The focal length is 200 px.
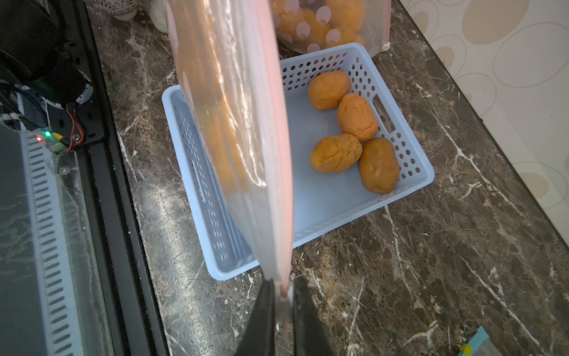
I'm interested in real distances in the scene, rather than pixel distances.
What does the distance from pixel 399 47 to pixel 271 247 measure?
0.58 metres

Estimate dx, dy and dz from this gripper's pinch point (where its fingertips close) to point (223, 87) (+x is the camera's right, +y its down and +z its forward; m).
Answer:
(-0.024, -0.082, -0.019)

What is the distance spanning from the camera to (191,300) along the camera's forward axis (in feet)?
0.94

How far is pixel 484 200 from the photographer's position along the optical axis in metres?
0.39

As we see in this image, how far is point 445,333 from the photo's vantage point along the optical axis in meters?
0.32

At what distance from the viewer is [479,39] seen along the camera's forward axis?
0.44m

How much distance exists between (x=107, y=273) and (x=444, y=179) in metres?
0.59

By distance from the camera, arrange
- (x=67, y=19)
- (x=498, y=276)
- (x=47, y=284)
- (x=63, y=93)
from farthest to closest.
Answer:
(x=67, y=19) > (x=498, y=276) > (x=63, y=93) > (x=47, y=284)

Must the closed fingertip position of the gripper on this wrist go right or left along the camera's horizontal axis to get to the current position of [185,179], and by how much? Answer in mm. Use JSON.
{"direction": "left", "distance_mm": 123}

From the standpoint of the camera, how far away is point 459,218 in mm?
377

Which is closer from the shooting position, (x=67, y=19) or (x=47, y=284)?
(x=47, y=284)

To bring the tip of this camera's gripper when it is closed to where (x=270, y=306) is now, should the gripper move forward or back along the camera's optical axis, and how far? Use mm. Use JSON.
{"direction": "back", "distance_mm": 19}

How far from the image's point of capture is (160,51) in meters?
0.39

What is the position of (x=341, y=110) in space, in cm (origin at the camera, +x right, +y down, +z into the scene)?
(10.4, -11.1, 35.9)

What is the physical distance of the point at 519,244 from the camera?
37.8 cm

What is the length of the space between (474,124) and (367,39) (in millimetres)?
307

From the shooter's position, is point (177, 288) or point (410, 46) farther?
point (410, 46)

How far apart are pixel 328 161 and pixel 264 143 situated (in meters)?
0.27

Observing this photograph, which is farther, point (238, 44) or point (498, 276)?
point (498, 276)

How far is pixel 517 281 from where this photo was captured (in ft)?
1.17

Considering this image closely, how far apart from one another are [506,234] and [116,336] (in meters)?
0.67

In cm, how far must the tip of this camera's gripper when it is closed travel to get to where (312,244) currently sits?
24.4

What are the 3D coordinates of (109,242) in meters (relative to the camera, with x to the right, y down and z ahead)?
(-0.258, 0.091, 0.294)

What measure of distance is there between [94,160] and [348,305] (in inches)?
18.01

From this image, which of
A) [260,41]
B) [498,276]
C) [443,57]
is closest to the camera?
[260,41]

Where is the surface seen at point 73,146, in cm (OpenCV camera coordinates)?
(-32.7, -4.4, 31.0)

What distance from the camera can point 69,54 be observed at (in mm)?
349
